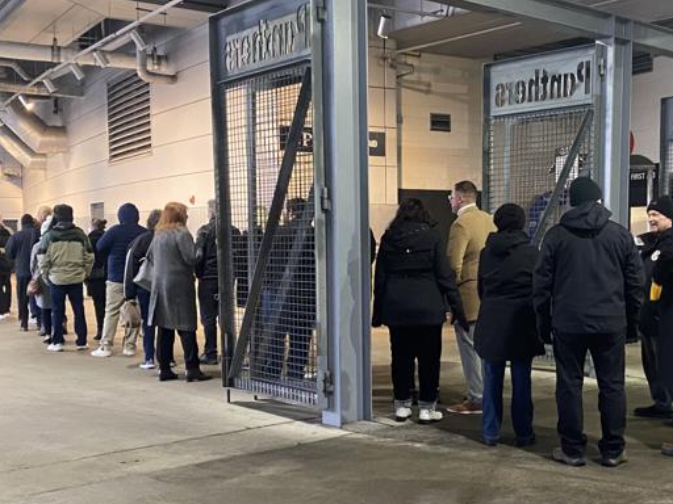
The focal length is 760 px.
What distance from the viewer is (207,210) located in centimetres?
1203

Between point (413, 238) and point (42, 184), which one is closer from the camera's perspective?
point (413, 238)

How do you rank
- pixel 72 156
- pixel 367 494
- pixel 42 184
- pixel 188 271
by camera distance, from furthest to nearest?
pixel 42 184 → pixel 72 156 → pixel 188 271 → pixel 367 494

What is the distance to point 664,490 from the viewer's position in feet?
12.7

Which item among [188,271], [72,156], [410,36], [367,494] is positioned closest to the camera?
[367,494]

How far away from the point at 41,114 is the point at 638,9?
55.1 feet

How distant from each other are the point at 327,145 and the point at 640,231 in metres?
7.74

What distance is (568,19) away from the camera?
6377mm

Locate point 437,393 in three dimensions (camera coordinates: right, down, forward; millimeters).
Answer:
(709, 992, 5390)

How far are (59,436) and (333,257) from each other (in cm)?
214

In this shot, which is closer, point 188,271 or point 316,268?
point 316,268

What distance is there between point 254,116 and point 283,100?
360mm

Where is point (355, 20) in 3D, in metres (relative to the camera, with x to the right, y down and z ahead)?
(0.13, -1.57, 5.09)

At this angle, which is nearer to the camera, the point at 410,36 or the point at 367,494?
the point at 367,494

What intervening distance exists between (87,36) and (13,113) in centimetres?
514

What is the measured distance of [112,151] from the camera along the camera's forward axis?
1634cm

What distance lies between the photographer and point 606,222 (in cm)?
416

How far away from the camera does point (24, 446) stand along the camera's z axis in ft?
16.0

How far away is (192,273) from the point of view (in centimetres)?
685

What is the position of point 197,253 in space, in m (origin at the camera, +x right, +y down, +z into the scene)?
(-1.22, 0.01, 6.79)

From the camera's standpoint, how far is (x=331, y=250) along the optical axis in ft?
16.6

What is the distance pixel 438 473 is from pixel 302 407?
5.76 ft

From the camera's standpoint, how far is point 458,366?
24.9 feet
